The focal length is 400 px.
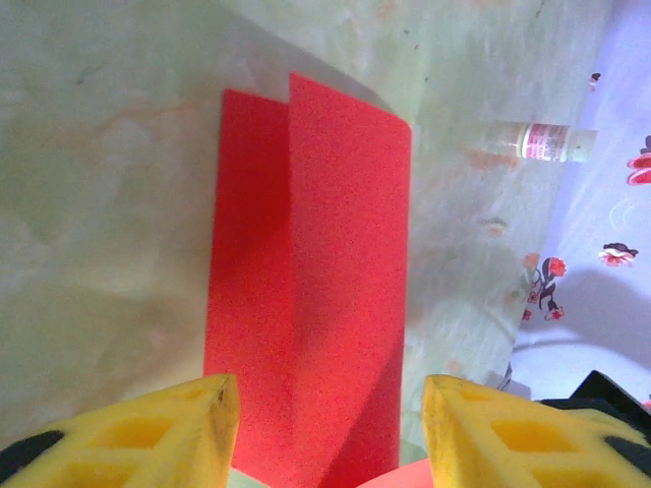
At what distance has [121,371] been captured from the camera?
9.0 centimetres

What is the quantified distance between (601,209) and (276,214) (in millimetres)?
672

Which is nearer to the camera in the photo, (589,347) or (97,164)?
(97,164)

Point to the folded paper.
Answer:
(326,254)

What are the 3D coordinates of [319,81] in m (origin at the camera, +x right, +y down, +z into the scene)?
(-0.002, -0.048, 0.117)

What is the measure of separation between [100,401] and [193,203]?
48 mm

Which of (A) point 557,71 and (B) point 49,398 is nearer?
(B) point 49,398

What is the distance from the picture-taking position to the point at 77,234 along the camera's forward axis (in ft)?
0.246

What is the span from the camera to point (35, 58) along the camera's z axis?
0.063 m

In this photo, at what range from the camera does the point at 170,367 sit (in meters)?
0.101

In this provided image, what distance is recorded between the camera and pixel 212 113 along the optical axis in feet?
0.301

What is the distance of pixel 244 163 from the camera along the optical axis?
9.8 cm

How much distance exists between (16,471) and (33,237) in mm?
37

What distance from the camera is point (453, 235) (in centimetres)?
25.0

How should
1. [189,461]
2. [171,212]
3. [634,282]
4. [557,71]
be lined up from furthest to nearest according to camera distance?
[634,282], [557,71], [171,212], [189,461]

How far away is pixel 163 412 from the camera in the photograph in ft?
0.235

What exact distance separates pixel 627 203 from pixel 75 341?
719 millimetres

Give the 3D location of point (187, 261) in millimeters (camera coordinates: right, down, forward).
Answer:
(-34, 4, 97)
